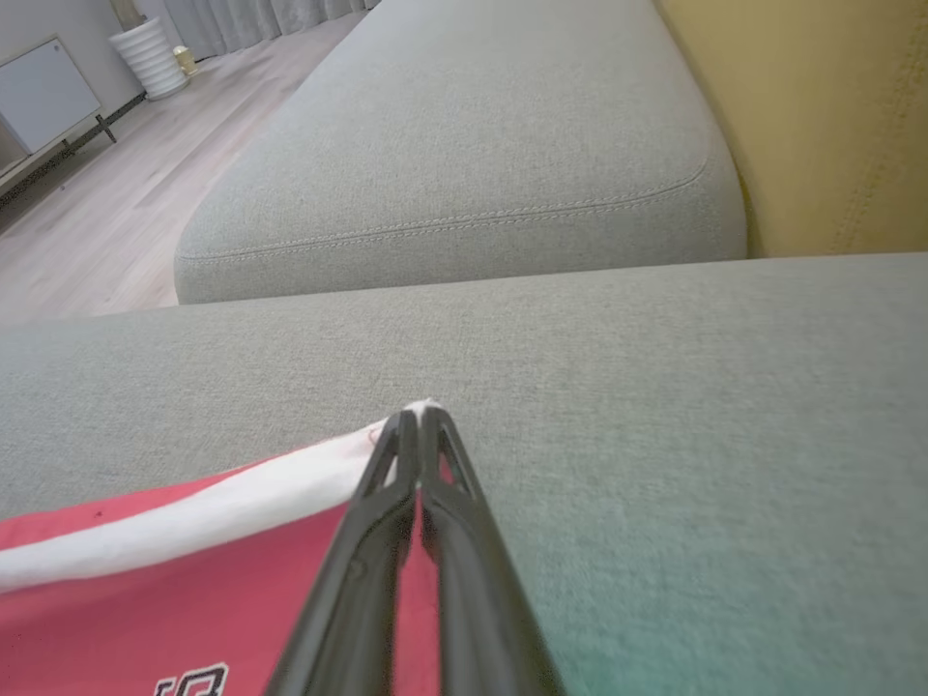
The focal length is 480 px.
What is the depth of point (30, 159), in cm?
202.3
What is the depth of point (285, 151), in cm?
52.3
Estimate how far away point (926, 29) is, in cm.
21.6
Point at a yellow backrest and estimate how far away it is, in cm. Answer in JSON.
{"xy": [886, 116], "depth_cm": 25.2}
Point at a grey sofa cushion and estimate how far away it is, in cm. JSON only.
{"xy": [471, 145], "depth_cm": 42.0}
